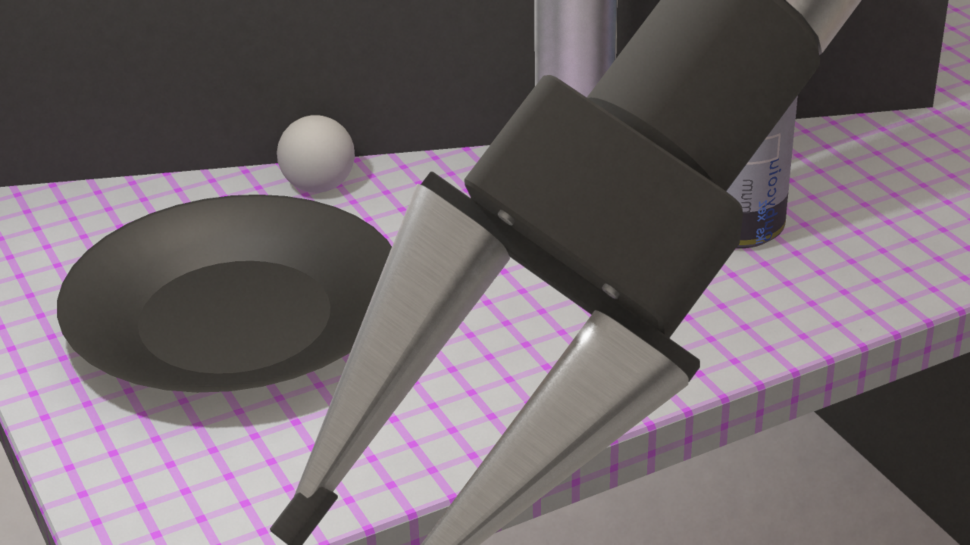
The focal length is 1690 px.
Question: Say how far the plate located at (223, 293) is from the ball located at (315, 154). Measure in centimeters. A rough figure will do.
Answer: 10 centimetres

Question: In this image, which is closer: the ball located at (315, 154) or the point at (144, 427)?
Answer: The point at (144, 427)

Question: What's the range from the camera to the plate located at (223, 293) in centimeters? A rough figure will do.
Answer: 86 centimetres

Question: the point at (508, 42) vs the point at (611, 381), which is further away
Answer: The point at (508, 42)

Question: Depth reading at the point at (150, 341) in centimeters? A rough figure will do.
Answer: 82 centimetres

